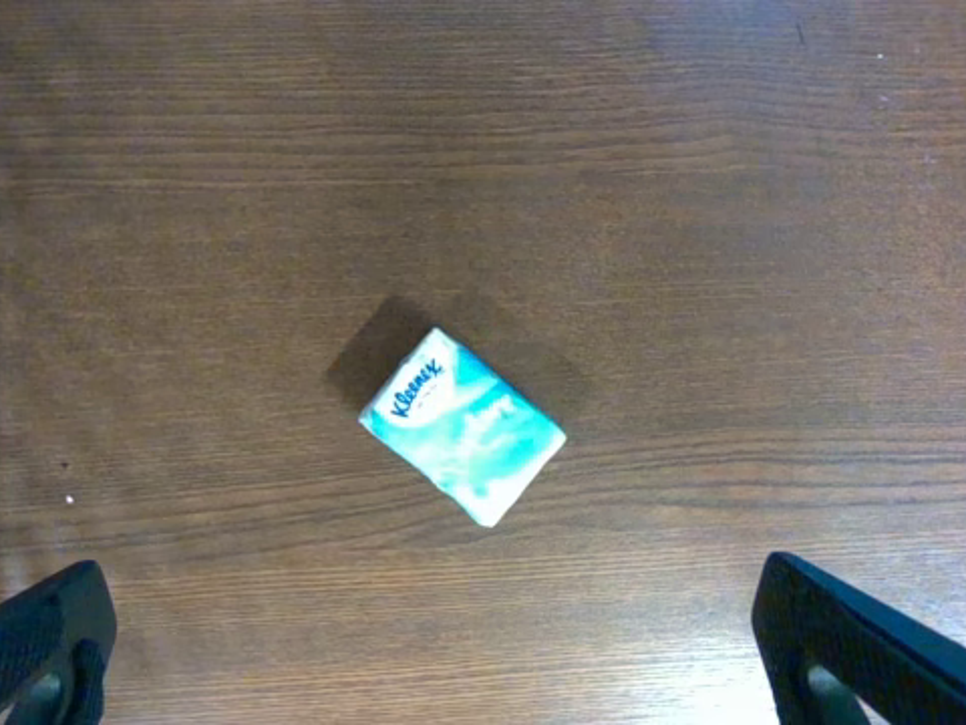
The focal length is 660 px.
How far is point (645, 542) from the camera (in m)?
0.306
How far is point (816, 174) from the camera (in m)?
0.318
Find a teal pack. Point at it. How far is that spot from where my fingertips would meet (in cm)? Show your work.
Where the fingertips would meet: at (432, 595), depth ≈ 9.5 cm
Teal pack: at (463, 427), depth ≈ 27.2 cm
Ahead = object depth − fingertip depth = 27.2 − 9.5 = 17.7 cm
Right of the fingertips ≈ 1.1 cm
Down from the fingertips ≈ -0.7 cm
Total distance = √(ahead² + right² + down²) = √(17.7² + 1.1² + (-0.7)²) = 17.7 cm
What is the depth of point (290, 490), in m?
0.297
